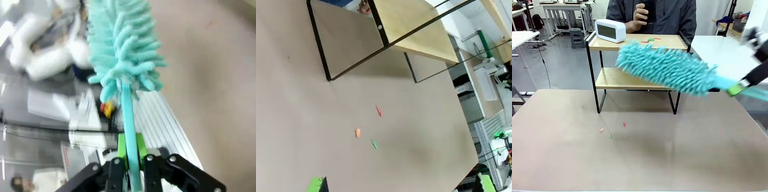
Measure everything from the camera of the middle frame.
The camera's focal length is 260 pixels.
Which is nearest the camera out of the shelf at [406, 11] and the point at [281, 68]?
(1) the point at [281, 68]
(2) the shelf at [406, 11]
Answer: 1
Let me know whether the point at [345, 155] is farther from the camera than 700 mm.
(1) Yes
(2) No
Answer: 2
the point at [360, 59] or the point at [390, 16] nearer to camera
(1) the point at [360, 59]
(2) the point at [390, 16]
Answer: 2
